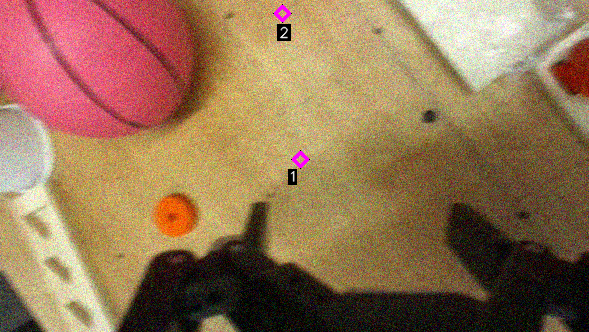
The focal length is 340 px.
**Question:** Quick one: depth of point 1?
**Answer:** 26.3 centimeters

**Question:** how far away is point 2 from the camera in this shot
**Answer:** 25.0 centimeters

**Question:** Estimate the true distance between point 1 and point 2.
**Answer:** 10.9 centimeters

